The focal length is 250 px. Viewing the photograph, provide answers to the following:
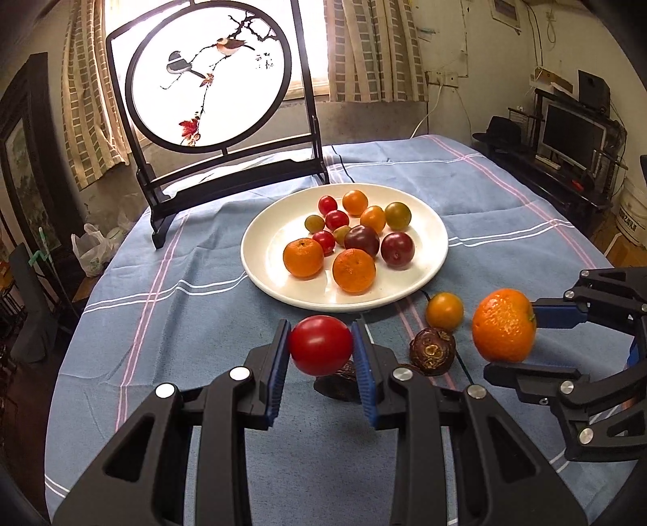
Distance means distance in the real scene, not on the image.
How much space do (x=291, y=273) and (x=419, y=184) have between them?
0.32 m

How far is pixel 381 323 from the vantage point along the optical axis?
0.762 feet

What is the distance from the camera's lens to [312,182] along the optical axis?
489 millimetres

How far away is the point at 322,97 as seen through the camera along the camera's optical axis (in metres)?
0.92

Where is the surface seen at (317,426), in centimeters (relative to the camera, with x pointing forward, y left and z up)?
(16.6, 0.2, -12.6)

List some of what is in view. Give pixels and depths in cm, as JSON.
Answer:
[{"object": "white plate", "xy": [266, 263], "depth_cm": 29.8}, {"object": "tabletop", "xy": [170, 323], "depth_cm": 24.6}, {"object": "wrinkled dark fruit", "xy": [432, 351], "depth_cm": 18.3}, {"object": "round painted screen", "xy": [208, 77], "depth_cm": 29.8}, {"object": "orange tomato", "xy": [443, 310], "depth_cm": 20.0}, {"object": "red tomato", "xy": [321, 344], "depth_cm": 10.4}]

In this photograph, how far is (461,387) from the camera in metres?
0.17

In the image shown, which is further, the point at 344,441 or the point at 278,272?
the point at 278,272

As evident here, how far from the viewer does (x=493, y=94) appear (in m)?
0.88

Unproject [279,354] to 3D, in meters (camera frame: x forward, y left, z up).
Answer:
(0.093, 0.016, -0.035)

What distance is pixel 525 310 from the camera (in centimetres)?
9.4

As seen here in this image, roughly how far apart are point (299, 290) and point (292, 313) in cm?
2.7

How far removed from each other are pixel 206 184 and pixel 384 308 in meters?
0.39

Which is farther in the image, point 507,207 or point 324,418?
point 507,207

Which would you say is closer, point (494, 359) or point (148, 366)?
point (494, 359)

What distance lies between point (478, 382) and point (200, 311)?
0.986ft

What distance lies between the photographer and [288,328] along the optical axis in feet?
0.37

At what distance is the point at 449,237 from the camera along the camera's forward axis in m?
0.31
